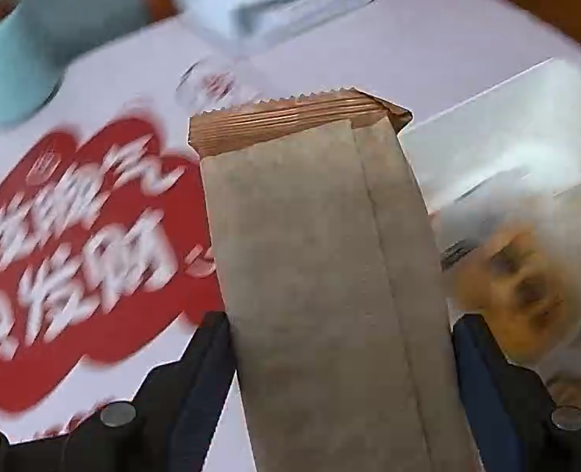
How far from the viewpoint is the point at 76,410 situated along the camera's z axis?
30.7cm

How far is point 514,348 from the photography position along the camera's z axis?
24.9 cm

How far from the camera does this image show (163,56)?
555mm

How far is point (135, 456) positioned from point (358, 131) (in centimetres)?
9.6

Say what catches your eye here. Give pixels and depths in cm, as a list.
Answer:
- white bin (543, 125): 39.2 cm
- teal cup (2, 64): 45.2 cm
- brown paper snack packet (332, 321): 12.4 cm

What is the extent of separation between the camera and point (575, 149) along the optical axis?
1.236 ft

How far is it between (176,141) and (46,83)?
0.22 metres

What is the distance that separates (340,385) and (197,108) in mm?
416

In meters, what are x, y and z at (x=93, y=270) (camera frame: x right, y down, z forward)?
(-0.165, 0.031, 0.377)

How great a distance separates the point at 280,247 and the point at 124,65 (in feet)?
1.71

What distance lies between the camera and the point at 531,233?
0.27 meters

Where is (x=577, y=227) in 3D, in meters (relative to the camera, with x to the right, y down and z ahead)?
(0.187, -0.003, 0.275)

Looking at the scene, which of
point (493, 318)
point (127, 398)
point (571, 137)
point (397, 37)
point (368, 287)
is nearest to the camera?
point (368, 287)

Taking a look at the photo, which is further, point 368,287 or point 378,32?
point 378,32

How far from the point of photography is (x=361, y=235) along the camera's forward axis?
0.12 meters

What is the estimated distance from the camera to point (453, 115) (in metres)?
0.32

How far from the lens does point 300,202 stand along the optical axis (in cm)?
12.6

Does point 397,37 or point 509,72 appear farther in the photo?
point 397,37
